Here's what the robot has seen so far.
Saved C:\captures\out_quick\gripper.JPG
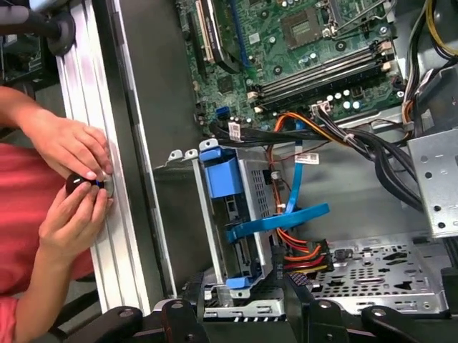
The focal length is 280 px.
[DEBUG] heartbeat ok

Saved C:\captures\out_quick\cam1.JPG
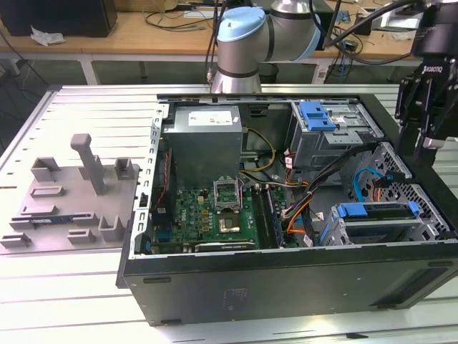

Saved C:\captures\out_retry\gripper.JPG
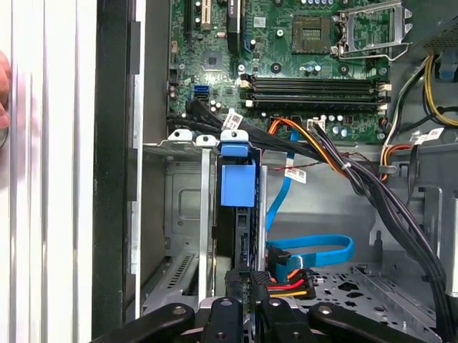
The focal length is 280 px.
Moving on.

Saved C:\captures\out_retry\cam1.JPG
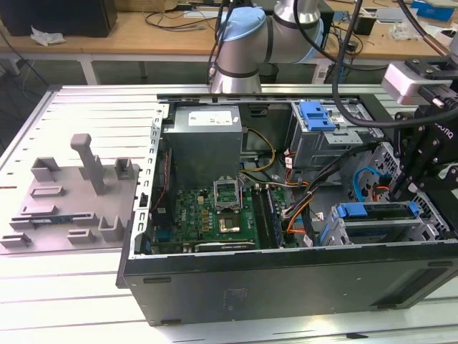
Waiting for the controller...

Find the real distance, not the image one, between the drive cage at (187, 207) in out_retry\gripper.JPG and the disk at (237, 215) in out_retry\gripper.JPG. 161 mm.
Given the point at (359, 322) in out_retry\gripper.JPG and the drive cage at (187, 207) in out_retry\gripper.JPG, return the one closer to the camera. The point at (359, 322) in out_retry\gripper.JPG.
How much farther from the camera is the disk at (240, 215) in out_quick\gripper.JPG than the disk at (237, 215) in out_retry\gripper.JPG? 47 mm.
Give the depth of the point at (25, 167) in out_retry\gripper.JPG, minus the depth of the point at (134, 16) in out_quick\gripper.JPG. 59 mm.
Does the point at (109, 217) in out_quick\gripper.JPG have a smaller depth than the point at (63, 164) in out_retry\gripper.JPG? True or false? False.
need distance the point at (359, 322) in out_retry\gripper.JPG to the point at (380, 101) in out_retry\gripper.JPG 271 mm.
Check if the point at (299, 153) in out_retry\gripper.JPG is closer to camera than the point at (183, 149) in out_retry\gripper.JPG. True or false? False.
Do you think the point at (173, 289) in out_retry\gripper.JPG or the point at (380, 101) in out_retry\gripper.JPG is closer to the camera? The point at (173, 289) in out_retry\gripper.JPG.
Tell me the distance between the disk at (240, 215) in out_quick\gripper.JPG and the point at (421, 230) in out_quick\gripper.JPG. 217 mm.
